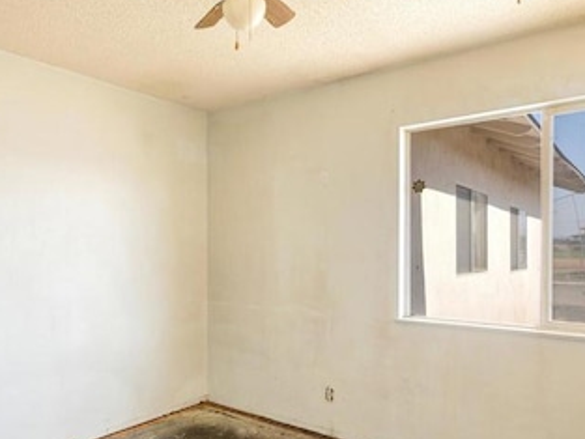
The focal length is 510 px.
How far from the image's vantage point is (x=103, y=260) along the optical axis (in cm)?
357

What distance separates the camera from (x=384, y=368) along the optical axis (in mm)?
3542

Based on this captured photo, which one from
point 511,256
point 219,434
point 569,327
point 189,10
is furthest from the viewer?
point 511,256

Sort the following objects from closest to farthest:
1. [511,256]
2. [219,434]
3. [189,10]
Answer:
[189,10] → [219,434] → [511,256]

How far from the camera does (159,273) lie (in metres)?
4.03

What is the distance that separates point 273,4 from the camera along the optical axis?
7.22ft

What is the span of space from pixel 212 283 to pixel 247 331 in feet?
1.84

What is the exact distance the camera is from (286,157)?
4051 mm

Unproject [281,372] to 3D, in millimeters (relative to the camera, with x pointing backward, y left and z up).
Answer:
(-3995, 115, -1221)

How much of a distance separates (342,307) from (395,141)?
121cm

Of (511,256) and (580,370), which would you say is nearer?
(580,370)

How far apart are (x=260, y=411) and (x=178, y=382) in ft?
2.41

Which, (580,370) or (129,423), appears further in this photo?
(129,423)

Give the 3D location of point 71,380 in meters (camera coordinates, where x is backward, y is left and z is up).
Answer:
(-3.28, 1.54, -1.12)

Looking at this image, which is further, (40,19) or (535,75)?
(535,75)

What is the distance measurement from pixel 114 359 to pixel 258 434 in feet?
4.00

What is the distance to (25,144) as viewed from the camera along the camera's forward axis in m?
3.07

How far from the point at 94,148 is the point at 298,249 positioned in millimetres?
1695

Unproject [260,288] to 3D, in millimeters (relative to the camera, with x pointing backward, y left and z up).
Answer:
(-4147, 289, -575)

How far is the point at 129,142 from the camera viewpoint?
382 cm

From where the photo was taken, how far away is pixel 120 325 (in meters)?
3.68

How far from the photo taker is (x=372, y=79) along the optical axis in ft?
12.1

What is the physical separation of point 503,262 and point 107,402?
11.1 ft
